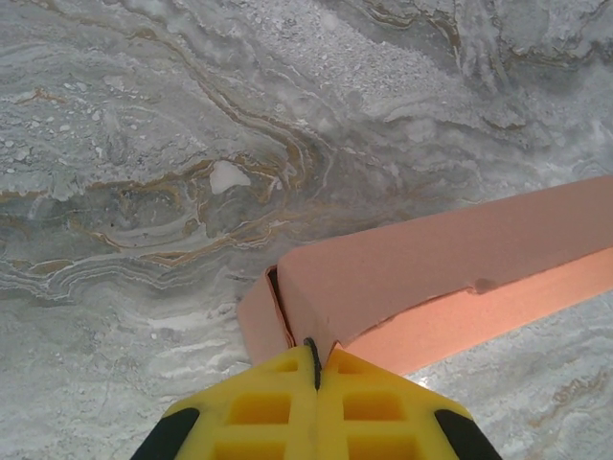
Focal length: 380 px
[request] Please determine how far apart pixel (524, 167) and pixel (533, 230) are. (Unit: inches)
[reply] About 6.8 inches.
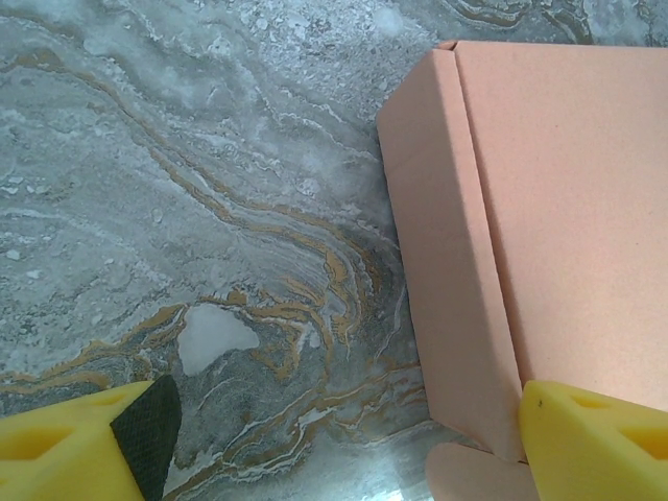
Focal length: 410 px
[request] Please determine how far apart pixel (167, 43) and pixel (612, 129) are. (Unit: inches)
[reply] About 5.2 inches.
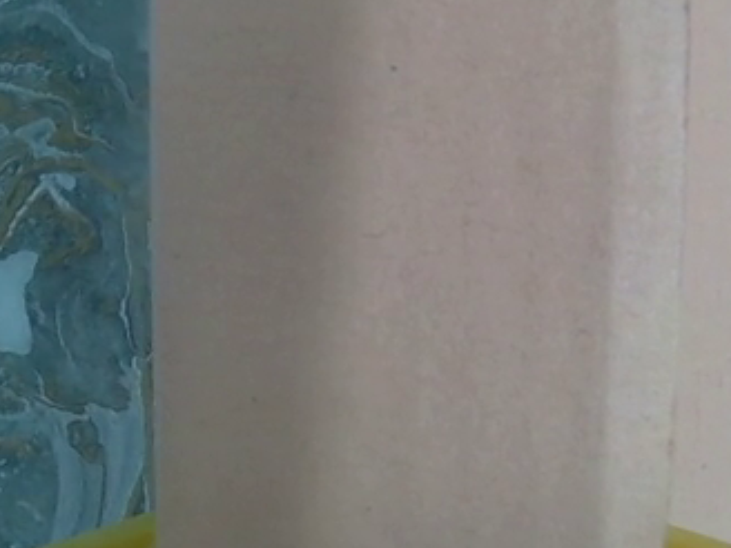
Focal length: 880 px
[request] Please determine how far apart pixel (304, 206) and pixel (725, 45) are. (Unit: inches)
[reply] About 4.8 inches.
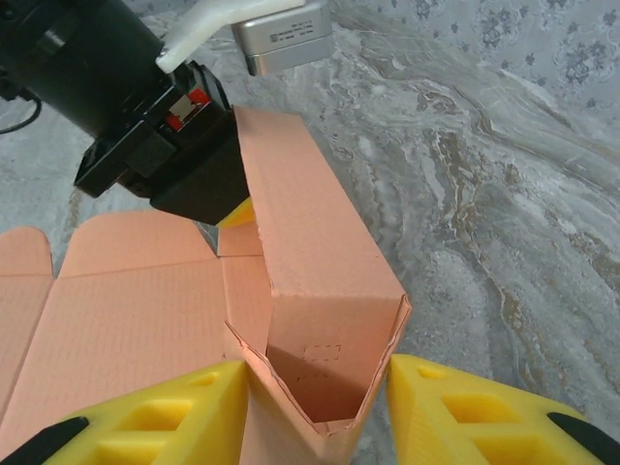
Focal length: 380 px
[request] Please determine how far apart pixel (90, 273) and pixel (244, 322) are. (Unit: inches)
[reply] About 4.4 inches.
